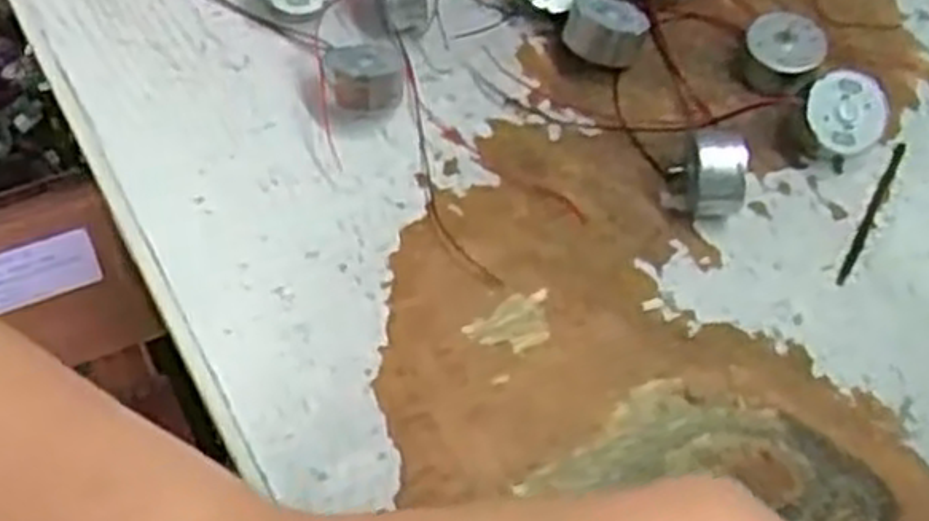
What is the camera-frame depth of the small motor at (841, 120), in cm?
31.2
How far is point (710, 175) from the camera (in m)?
0.292
